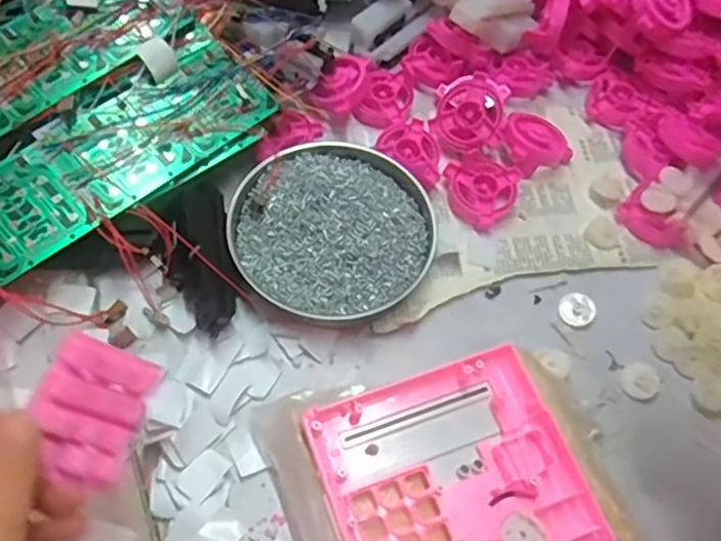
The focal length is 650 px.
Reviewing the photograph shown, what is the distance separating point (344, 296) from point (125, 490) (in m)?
0.17

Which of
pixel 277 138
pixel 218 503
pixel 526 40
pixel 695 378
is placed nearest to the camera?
pixel 218 503

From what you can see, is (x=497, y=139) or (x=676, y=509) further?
(x=497, y=139)

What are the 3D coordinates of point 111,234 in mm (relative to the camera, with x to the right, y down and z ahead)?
(-149, -21, 385)

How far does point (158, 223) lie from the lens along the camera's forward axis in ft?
1.32

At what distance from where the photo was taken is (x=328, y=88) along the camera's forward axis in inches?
19.29

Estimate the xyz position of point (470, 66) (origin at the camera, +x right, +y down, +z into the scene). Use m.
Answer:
(0.084, -0.157, 0.510)

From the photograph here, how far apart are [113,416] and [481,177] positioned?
0.31 metres

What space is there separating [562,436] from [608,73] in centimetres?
31.4

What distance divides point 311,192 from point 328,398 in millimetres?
145

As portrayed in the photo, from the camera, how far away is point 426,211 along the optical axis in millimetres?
453

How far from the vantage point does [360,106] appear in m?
0.50

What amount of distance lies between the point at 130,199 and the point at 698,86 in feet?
1.39

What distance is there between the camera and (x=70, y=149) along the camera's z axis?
0.40m

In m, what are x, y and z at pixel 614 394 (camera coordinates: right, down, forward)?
(0.162, 0.079, 0.425)

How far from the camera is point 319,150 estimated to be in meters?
0.47

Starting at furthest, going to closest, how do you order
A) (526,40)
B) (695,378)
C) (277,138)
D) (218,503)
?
(526,40)
(277,138)
(695,378)
(218,503)

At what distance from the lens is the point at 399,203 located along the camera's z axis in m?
0.46

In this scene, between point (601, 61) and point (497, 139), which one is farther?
point (601, 61)

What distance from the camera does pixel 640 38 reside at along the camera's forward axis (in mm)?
517

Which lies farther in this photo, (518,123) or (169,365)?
(518,123)

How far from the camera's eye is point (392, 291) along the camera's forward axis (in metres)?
0.43

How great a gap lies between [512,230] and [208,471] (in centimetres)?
26.4
